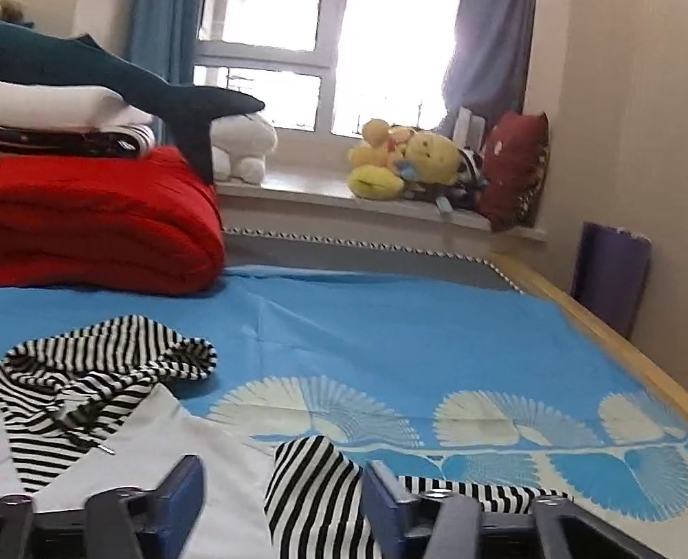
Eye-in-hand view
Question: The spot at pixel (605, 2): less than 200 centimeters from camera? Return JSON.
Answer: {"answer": true}

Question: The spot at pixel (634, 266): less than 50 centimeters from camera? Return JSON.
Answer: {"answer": false}

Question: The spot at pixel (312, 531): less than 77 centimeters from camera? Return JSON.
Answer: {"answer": true}

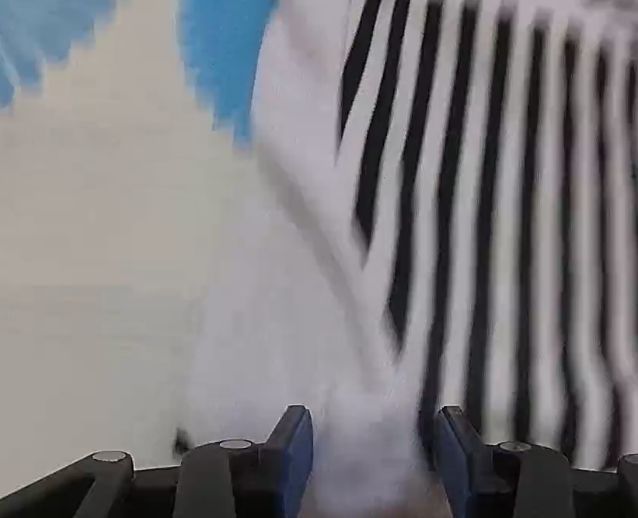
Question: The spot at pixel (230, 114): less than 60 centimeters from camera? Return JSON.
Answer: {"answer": true}

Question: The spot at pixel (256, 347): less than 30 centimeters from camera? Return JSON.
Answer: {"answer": true}

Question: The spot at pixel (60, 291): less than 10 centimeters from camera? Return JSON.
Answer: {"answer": false}

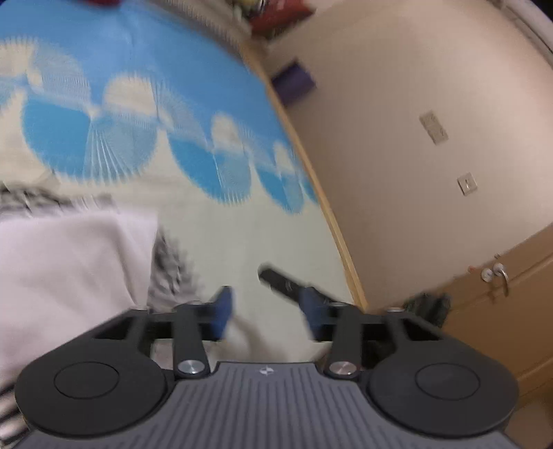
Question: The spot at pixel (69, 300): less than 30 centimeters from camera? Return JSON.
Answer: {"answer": true}

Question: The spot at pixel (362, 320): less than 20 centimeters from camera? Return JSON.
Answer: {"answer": true}

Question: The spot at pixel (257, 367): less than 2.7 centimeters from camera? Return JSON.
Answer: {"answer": false}

